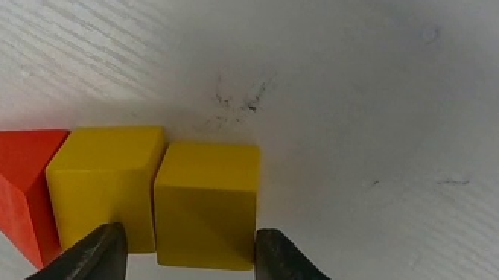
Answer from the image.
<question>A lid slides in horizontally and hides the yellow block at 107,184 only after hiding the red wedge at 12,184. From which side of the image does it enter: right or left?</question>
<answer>left</answer>
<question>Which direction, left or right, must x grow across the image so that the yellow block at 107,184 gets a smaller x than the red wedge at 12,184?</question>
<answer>left</answer>
